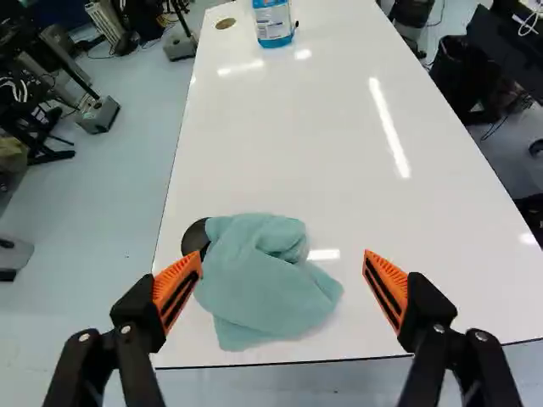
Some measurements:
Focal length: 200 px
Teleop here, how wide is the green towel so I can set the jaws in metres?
approximately 0.17 meters

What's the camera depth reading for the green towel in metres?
approximately 0.25 meters

